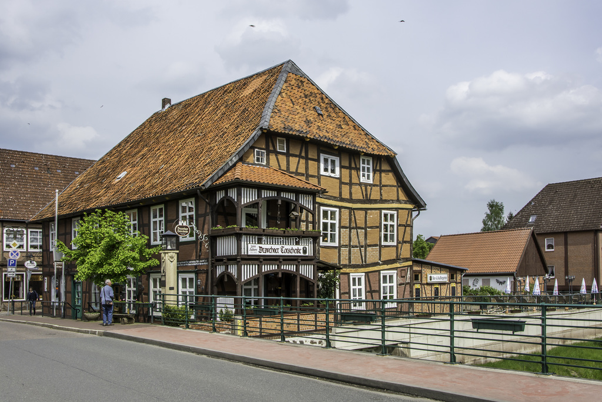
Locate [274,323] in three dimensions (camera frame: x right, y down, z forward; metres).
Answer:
(-0.75, 3.49, 16.95)

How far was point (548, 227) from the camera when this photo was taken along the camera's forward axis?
5219 cm

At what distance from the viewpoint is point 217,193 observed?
21.5 meters

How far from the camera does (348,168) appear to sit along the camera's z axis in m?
27.3

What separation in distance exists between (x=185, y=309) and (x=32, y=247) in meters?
27.2

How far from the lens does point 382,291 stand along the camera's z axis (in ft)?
91.5

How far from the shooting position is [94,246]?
23.0 m

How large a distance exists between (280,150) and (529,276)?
2428 cm

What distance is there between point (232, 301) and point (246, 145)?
591cm

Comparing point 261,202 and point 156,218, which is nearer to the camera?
point 261,202

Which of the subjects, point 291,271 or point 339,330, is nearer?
point 339,330

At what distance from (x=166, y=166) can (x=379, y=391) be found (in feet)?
61.7

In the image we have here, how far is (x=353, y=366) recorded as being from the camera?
1096 centimetres

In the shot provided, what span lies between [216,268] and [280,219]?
11.8 feet

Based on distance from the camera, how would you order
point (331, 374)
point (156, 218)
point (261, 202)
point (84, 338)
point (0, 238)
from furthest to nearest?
point (0, 238), point (156, 218), point (261, 202), point (84, 338), point (331, 374)

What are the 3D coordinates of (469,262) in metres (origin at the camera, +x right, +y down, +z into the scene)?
(11.62, 4.26, 41.00)

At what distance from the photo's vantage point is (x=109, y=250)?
2286 cm

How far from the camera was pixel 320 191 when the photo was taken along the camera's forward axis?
22.6 m

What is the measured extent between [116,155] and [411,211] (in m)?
16.8

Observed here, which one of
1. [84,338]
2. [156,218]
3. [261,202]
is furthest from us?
[156,218]

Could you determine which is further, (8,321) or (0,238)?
(0,238)

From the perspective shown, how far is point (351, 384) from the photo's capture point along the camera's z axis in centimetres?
980

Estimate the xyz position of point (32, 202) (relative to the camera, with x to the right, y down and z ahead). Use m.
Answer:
(-19.00, 0.08, 41.97)
